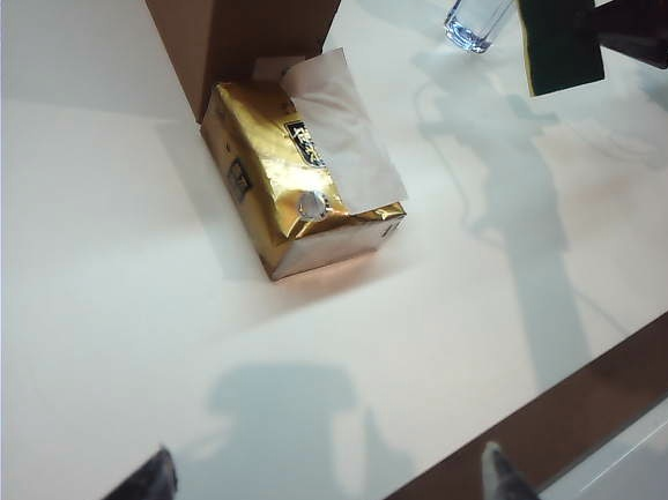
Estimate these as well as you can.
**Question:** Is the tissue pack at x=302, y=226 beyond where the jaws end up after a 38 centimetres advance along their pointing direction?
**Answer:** Nope.

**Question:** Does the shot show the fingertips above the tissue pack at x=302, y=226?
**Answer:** Nope.

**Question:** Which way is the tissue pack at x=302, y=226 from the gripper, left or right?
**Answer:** Left.

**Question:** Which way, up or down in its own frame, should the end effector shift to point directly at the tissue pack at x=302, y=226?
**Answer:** Down.

